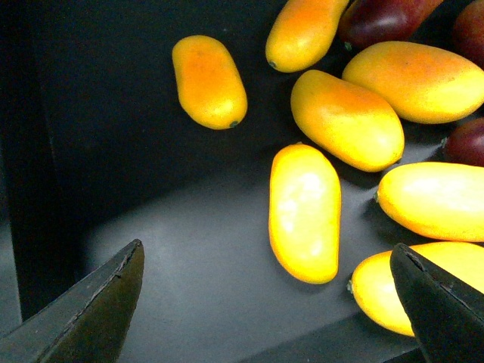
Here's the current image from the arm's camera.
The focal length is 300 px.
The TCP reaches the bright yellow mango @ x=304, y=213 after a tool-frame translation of 41 millimetres right, 68 millimetres down and 118 millimetres forward.
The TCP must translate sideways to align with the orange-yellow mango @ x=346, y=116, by 81 millimetres right.
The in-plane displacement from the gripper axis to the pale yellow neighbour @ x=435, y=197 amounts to 135 millimetres right and 49 millimetres down.
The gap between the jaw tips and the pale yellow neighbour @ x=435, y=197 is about 182 millimetres.
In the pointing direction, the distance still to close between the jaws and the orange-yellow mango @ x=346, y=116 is 176 millimetres.
